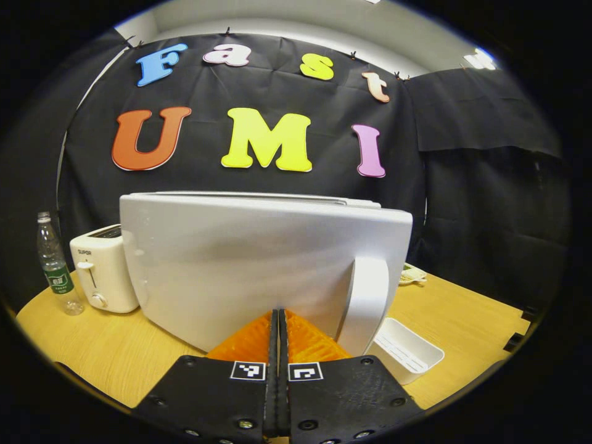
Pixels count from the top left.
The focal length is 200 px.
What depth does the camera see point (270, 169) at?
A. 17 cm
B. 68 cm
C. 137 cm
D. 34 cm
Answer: B
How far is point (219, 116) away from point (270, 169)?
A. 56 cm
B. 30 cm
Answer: B
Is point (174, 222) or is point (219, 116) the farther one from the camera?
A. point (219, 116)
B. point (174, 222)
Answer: A
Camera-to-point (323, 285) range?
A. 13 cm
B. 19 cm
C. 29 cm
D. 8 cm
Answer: A
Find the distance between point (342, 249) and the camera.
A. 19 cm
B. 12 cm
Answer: B
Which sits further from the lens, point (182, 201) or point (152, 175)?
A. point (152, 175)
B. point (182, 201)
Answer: A
